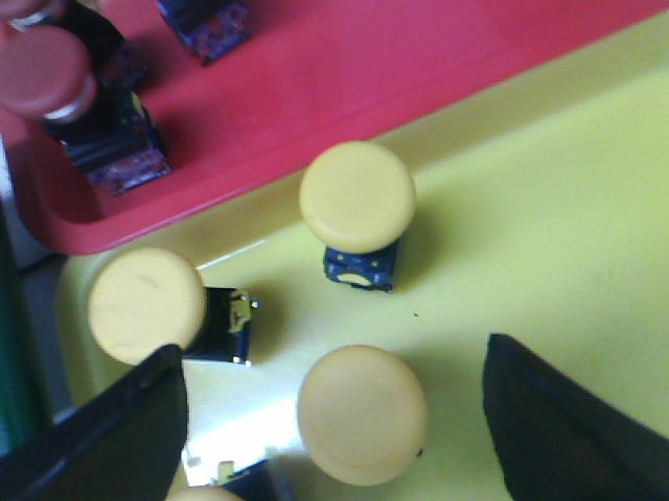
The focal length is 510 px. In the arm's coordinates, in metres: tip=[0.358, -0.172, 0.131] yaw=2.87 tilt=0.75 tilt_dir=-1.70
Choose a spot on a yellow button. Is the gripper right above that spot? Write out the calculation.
Yellow button: at (361, 414)
Going straight down, the gripper lands at: (361, 393)
Error right in the image ≈ -0.001 m
Error up in the image ≈ -0.005 m
Image right, in the arm's axes = (cos(yaw), sin(yaw)) = (cos(2.87), sin(2.87)) = (-0.963, 0.268)
Image up, in the arm's axes = (-sin(yaw), cos(yaw)) = (-0.268, -0.963)
Move = error right × image right + error up × image up = -0.001 × (-0.963, 0.268) + (-0.005) × (-0.268, -0.963) = (0.002, 0.005) m
Goal = tip + move = (0.358, -0.172) + (0.002, 0.005) = (0.360, -0.167) m
Length of the move = √(0.002² + 0.005²) = 0.005 m
Lined up (within 0.02 m)? 0.005 < 0.02, so yes
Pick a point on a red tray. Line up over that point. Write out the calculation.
Red tray: at (345, 73)
Going straight down, the gripper lands at: (361, 393)
Error right in the image ≈ -0.008 m
Error up in the image ≈ 0.167 m
Image right, in the arm's axes = (cos(yaw), sin(yaw)) = (cos(2.87), sin(2.87)) = (-0.963, 0.268)
Image up, in the arm's axes = (-sin(yaw), cos(yaw)) = (-0.268, -0.963)
Move = error right × image right + error up × image up = -0.008 × (-0.963, 0.268) + 0.167 × (-0.268, -0.963) = (-0.037, -0.163) m
Goal = tip + move = (0.358, -0.172) + (-0.037, -0.163) = (0.321, -0.335) m
Length of the move = √((-0.037)² + (-0.163)²) = 0.167 m
Lined up before the move (within 0.02 m)? 0.167 ≥ 0.02, so no
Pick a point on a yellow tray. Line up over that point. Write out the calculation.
Yellow tray: at (564, 209)
Going straight down, the gripper lands at: (361, 393)
Error right in the image ≈ 0.089 m
Error up in the image ≈ 0.085 m
Image right, in the arm's axes = (cos(yaw), sin(yaw)) = (cos(2.87), sin(2.87)) = (-0.963, 0.268)
Image up, in the arm's axes = (-sin(yaw), cos(yaw)) = (-0.268, -0.963)
Move = error right × image right + error up × image up = 0.089 × (-0.963, 0.268) + 0.085 × (-0.268, -0.963) = (-0.108, -0.058) m
Goal = tip + move = (0.358, -0.172) + (-0.108, -0.058) = (0.250, -0.230) m
Length of the move = √((-0.108)² + (-0.058)²) = 0.123 m
Lined up before the move (within 0.02 m)? 0.123 ≥ 0.02, so no
